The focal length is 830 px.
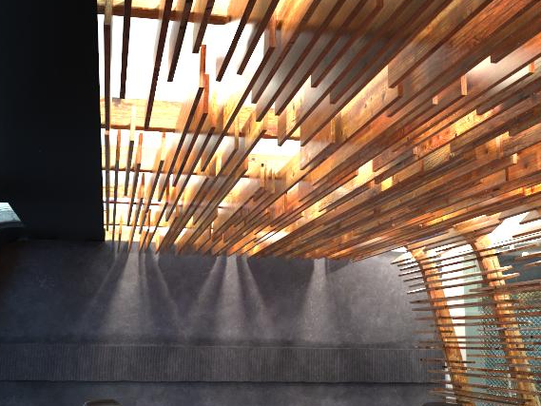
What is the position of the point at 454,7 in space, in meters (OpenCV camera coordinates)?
(0.67, -0.71, 2.97)

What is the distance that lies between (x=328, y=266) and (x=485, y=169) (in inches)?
249

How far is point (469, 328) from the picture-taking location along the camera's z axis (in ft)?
38.6

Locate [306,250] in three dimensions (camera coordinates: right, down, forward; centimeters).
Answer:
(45, 58, 1044)

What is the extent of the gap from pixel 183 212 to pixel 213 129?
3.17 meters

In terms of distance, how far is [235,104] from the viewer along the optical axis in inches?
159

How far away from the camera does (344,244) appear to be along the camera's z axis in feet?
32.8

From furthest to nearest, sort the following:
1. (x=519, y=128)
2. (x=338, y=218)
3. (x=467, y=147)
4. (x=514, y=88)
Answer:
1. (x=338, y=218)
2. (x=467, y=147)
3. (x=519, y=128)
4. (x=514, y=88)

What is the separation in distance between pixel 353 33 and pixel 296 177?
2910 millimetres

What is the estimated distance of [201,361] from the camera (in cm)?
1123

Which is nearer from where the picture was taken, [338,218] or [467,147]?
[467,147]

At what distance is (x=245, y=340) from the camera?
11.4 m

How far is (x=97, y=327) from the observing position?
1108 cm

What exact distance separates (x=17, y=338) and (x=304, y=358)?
12.3ft

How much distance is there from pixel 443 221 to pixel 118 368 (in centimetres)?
522

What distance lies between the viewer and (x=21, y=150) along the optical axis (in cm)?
564

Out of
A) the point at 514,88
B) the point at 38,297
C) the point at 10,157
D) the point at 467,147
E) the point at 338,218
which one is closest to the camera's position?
the point at 514,88

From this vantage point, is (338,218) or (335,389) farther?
(335,389)

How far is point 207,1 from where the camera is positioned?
2.77m

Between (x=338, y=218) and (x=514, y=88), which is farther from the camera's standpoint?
(x=338, y=218)

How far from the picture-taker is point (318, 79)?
11.7 feet

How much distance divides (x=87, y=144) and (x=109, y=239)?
6006 mm

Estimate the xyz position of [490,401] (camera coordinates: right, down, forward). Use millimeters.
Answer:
(2289, 2055, 8856)
